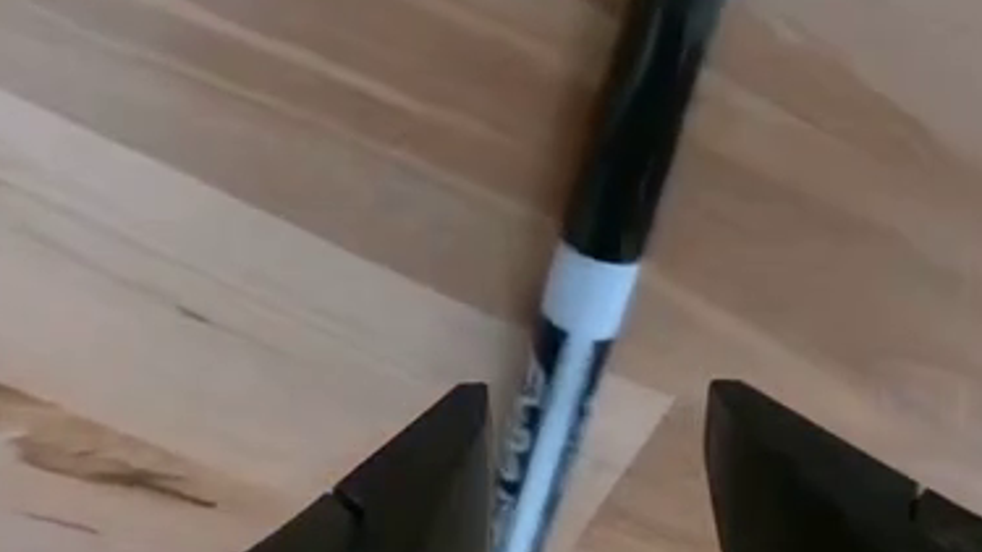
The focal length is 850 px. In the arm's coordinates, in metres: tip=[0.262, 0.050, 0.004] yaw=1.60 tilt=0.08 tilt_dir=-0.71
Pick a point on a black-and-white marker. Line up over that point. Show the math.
Black-and-white marker: pixel (608, 192)
Spot straight below the gripper: (604, 365)
Gap right in the picture: about 0.000 m
Gap up in the picture: about 0.025 m
Picture right, in the arm's axes = (cos(yaw), sin(yaw)) = (cos(1.60), sin(1.60)) = (-0.029, 1.000)
Picture up, in the arm's axes = (-sin(yaw), cos(yaw)) = (-1.000, -0.029)
Move = gap right * picture right + gap up * picture up = 0.000 * (-0.029, 1.000) + 0.025 * (-1.000, -0.029) = (-0.025, -0.001) m
New position = tip + move = (0.262, 0.050) + (-0.025, -0.001) = (0.237, 0.049) m
Length of the move = sqrt((-0.025)^2 + (-0.001)^2) = 0.025 m
Lined up before the move (within 0.02 m)? 0.025 >= 0.02, so no
